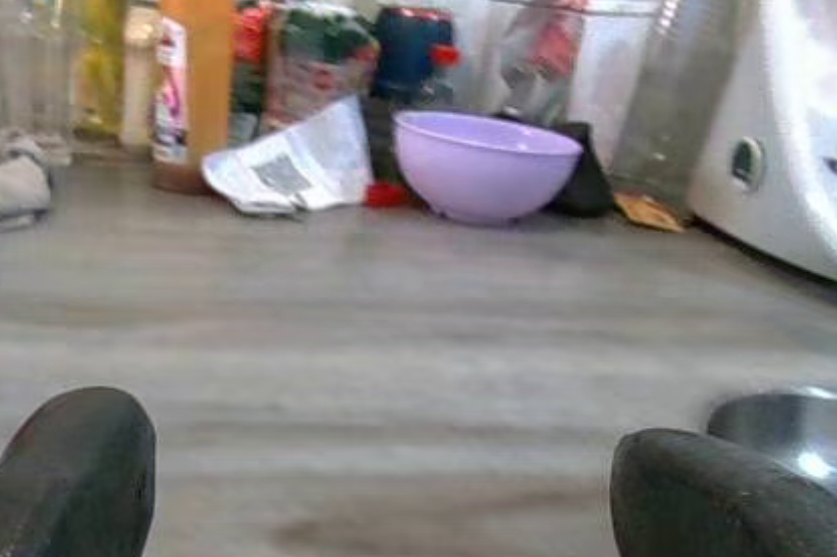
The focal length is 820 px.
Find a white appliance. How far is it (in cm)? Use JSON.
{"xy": [835, 163], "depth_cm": 52.5}
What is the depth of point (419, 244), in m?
0.539
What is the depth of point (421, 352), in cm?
37.7
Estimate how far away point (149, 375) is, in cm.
32.4
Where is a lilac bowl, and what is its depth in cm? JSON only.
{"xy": [465, 167], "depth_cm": 57.2}
